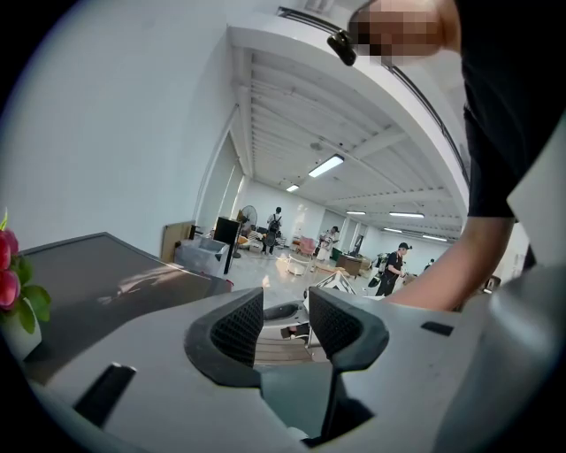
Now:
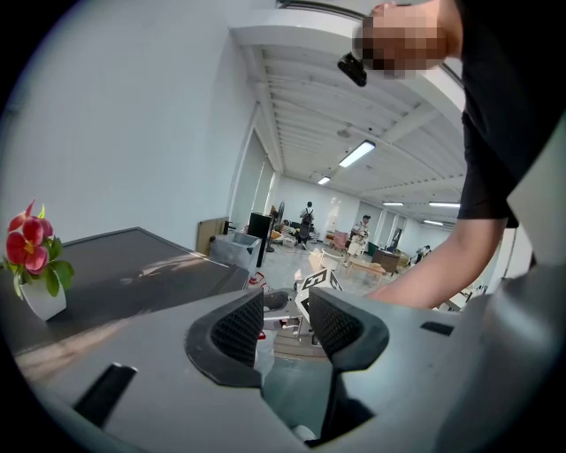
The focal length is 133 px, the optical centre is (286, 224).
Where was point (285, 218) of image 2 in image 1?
[252, 222]
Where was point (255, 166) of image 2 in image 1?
[225, 169]
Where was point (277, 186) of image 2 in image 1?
[245, 190]
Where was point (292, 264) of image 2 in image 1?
[259, 269]
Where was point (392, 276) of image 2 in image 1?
[355, 279]
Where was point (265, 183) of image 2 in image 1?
[234, 187]
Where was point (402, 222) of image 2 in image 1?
[364, 229]
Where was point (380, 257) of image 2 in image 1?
[344, 262]
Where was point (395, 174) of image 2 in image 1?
[359, 186]
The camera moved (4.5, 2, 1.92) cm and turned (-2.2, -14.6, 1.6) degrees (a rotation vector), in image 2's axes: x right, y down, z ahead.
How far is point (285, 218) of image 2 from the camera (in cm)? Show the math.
Same point in image 1: (252, 222)
Lens distortion: small
Without the rotation = (252, 222) rotated by (2.2, 14.6, -1.6) degrees = (286, 217)
Shift in x = 286 - 285 = 1 px, too small to triangulate
Estimated depth ≈ 501.8 cm
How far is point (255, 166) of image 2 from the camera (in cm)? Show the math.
Same point in image 1: (225, 169)
Lens distortion: too large to triangulate
Estimated depth ≈ 289.8 cm
